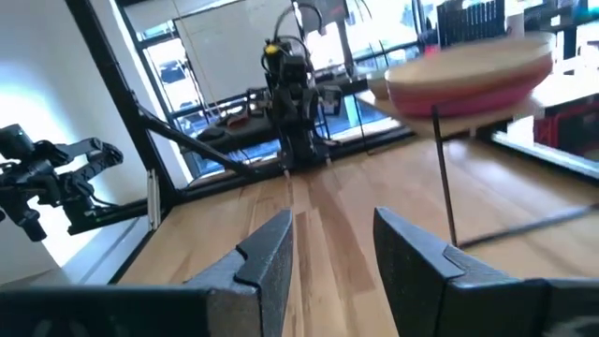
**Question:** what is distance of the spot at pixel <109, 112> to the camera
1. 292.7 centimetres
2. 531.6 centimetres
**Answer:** 1

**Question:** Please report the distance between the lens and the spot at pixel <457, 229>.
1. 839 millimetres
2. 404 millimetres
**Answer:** 2

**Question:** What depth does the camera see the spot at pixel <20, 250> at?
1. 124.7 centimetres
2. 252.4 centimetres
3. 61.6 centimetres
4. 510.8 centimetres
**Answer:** 2

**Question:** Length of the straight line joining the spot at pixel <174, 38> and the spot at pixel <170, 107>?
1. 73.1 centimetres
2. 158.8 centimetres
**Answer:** 1

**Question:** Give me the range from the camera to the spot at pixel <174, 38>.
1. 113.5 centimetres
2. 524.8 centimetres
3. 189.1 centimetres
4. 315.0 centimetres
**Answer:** 4

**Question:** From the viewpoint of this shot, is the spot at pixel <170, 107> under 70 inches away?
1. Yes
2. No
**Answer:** 2

